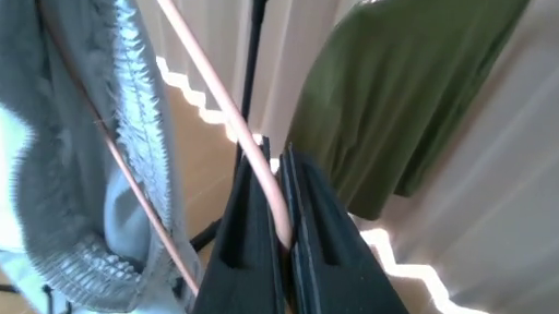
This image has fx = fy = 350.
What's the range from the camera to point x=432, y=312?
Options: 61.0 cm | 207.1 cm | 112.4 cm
112.4 cm
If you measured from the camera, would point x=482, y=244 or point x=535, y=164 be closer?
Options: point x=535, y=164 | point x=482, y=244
point x=535, y=164
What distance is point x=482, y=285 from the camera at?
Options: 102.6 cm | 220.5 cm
102.6 cm
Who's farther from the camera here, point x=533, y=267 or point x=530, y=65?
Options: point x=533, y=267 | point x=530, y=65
point x=533, y=267
